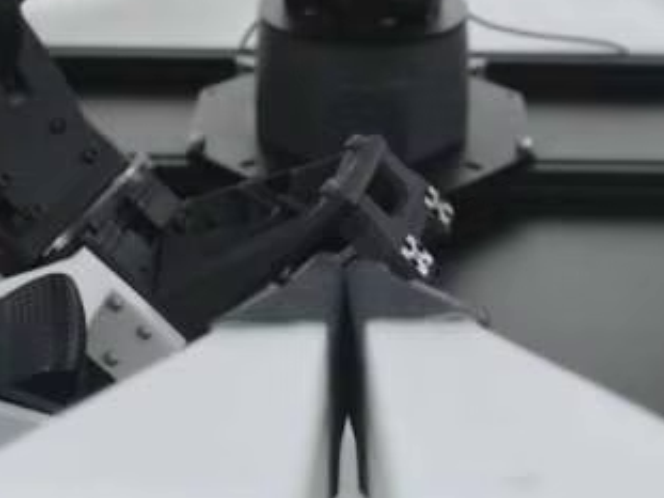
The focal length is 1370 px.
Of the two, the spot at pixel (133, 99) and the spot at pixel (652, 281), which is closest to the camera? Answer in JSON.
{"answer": "spot at pixel (652, 281)"}

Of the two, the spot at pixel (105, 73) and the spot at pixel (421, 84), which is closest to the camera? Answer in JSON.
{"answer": "spot at pixel (421, 84)"}

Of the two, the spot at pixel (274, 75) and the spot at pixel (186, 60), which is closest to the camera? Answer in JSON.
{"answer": "spot at pixel (274, 75)"}

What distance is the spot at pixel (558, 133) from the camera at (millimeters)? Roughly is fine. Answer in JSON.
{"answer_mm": 832}

